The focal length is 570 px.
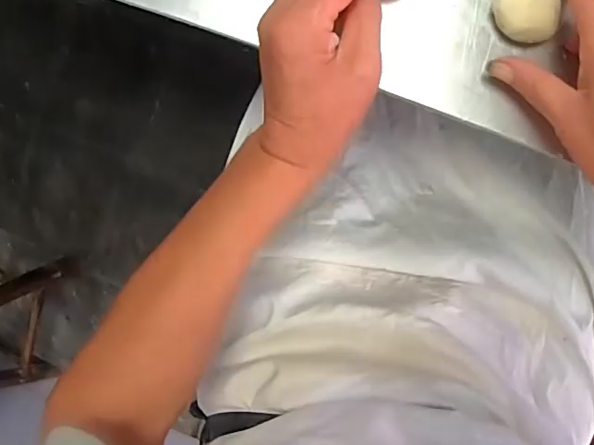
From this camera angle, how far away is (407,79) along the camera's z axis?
1.185 feet

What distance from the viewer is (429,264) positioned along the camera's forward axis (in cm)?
45.8

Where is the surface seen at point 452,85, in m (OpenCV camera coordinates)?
(0.100, -0.090, 0.356)

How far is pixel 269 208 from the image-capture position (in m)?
0.340

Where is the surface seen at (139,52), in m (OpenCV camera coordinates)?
(-0.366, -0.368, 1.204)

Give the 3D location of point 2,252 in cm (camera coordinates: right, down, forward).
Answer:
(-74.2, 8.5, 128.0)

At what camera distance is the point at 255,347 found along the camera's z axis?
0.436 meters

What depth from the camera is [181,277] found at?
334 millimetres

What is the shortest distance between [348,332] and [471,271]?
0.122 meters

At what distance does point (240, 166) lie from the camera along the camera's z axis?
0.349 m

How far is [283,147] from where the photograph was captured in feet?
1.079

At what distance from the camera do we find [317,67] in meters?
0.297

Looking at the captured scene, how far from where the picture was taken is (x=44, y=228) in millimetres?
1330
